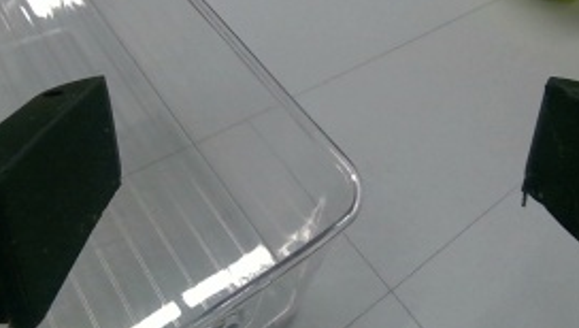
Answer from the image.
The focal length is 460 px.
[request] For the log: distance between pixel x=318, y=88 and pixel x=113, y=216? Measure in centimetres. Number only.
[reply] 10.6
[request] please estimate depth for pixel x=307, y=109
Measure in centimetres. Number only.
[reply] 20.8
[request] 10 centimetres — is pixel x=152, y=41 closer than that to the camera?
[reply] no
